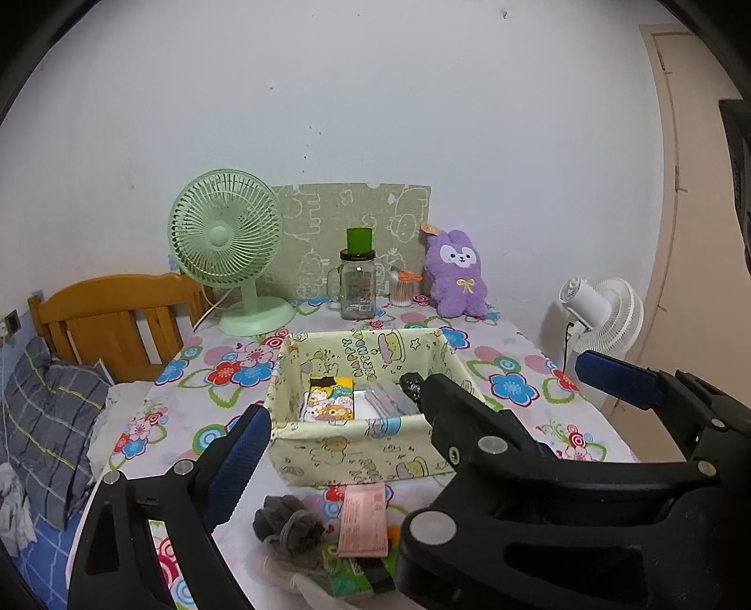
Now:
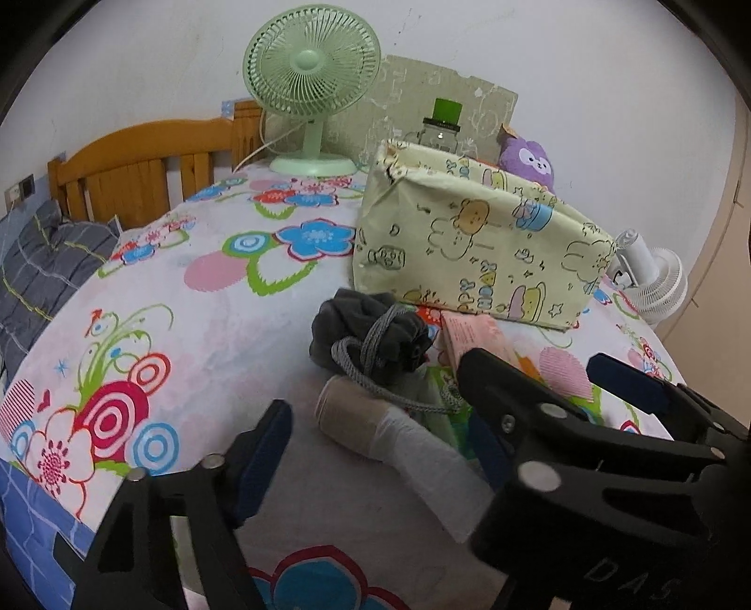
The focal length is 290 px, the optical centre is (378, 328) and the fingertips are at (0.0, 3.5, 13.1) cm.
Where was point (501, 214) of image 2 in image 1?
[356, 436]
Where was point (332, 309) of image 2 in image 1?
[261, 517]
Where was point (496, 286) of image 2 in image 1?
[378, 468]
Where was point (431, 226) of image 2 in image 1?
[310, 453]
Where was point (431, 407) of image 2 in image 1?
[319, 574]
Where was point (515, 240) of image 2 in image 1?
[378, 444]
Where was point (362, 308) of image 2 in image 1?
[278, 515]
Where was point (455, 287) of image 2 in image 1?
[347, 475]
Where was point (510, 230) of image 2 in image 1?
[370, 440]
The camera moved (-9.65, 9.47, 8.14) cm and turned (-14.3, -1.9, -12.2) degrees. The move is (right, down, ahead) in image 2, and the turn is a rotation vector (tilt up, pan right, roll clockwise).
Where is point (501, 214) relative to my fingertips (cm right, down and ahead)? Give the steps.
Match in image 1: (356, 436)
Lens distortion: too large to triangulate
Depth: about 15.4 cm
Right of the camera: about 7.4 cm
Down from the camera: about -6.9 cm
From the fingertips = (right, down, depth) - fingertips = (7.4, -6.9, 15.4) - (0.0, 3.5, 13.1) = (7.4, -10.4, 2.3) cm
Between the fingers? no
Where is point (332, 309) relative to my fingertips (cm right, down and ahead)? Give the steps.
Match in image 1: (261, 517)
Lens distortion: too large to triangulate
Depth: about 14.6 cm
Right of the camera = (x - centre x) * depth / focal length = (332 - 378) * 14.6 / 290 = -2.3 cm
Down from the camera = (y - centre y) * depth / focal length = (309 - 328) * 14.6 / 290 = -1.0 cm
From the fingertips = (right, down, depth) - fingertips = (-2.3, -1.0, 14.6) - (0.0, 3.5, 13.1) = (-2.3, -4.5, 1.5) cm
Between the fingers? no
